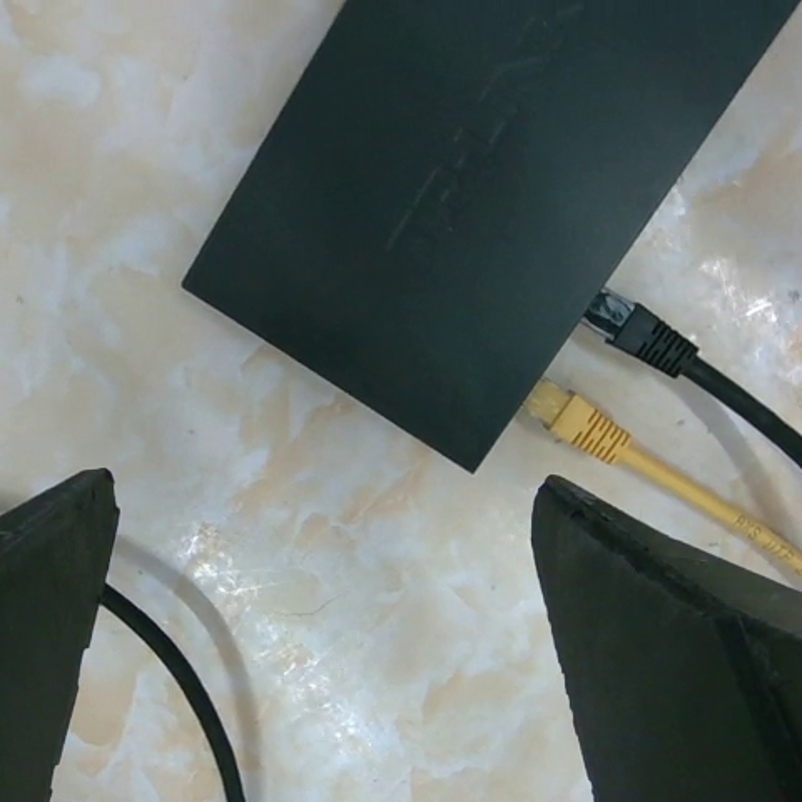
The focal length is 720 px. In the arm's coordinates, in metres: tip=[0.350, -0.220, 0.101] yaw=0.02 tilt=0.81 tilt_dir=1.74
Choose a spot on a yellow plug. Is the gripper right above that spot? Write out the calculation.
Yellow plug: at (578, 418)
Going straight down, the gripper lands at: (355, 443)
Gap right in the picture ≈ 0.065 m
Gap up in the picture ≈ 0.011 m
Picture right, in the arm's axes = (cos(yaw), sin(yaw)) = (cos(0.02), sin(0.02)) = (1.000, 0.020)
Picture up, in the arm's axes = (-sin(yaw), cos(yaw)) = (-0.020, 1.000)
Move = gap right × picture right + gap up × picture up = 0.065 × (1.000, 0.020) + 0.011 × (-0.020, 1.000) = (0.065, 0.012) m
Target = tip + move = (0.350, -0.220) + (0.065, 0.012) = (0.415, -0.208) m
Distance to move = √(0.065² + 0.012²) = 0.066 m
Lined up (within 0.02 m)? 0.066 ≥ 0.02, so no
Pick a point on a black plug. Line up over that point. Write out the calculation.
Black plug: at (642, 336)
Going straight down, the gripper lands at: (355, 443)
Gap right in the picture ≈ 0.082 m
Gap up in the picture ≈ 0.034 m
Picture right, in the arm's axes = (cos(yaw), sin(yaw)) = (cos(0.02), sin(0.02)) = (1.000, 0.020)
Picture up, in the arm's axes = (-sin(yaw), cos(yaw)) = (-0.020, 1.000)
Move = gap right × picture right + gap up × picture up = 0.082 × (1.000, 0.020) + 0.034 × (-0.020, 1.000) = (0.081, 0.036) m
Target = tip + move = (0.350, -0.220) + (0.081, 0.036) = (0.431, -0.184) m
Distance to move = √(0.081² + 0.036²) = 0.089 m
Lined up before the move (within 0.02 m)? 0.089 ≥ 0.02, so no
